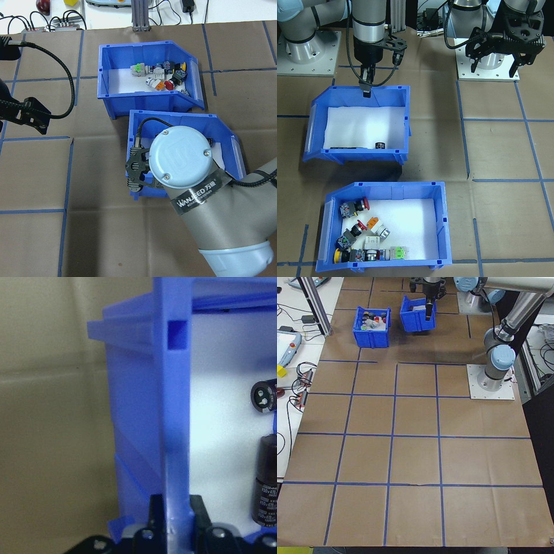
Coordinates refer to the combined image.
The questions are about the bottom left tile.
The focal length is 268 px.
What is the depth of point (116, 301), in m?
0.28
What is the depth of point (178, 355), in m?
0.10
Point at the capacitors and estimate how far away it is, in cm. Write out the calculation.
Pixel: (272, 478)
Edges: (261, 525), (276, 434)
Span in pixels = sqrt((276 - 261)**2 + (525 - 434)**2) = 92 px
Physical span ~ 9.4 cm
Depth = focal length * physical span / span in pixels = 268 * 9.4 / 92 = 27.4 cm
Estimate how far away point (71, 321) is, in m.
0.28
